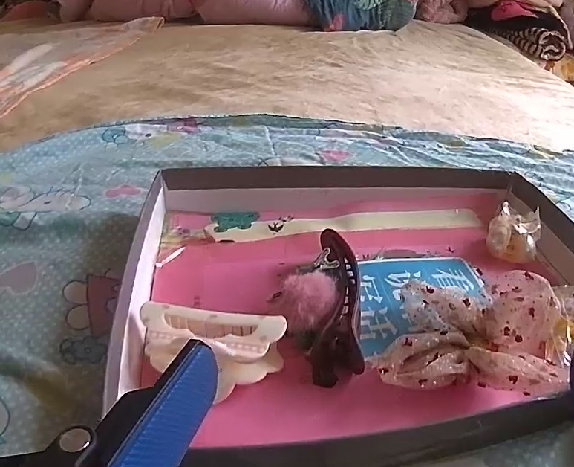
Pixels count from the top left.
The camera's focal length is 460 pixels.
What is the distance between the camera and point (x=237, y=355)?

approx. 20.5 cm

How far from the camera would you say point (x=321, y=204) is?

approx. 36.1 cm

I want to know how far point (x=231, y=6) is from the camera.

approx. 110.8 cm

